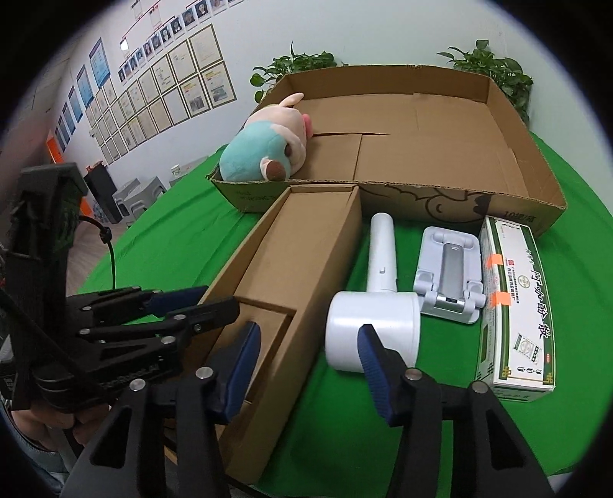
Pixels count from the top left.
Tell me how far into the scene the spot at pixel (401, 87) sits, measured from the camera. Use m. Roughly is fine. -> 0.35 meters
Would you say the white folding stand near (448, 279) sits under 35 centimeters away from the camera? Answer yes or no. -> Yes
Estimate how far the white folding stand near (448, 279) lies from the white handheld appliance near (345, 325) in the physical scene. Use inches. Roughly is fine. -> 4 inches
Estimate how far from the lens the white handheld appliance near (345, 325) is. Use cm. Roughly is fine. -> 13 centimeters
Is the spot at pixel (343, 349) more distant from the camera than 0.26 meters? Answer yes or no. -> No
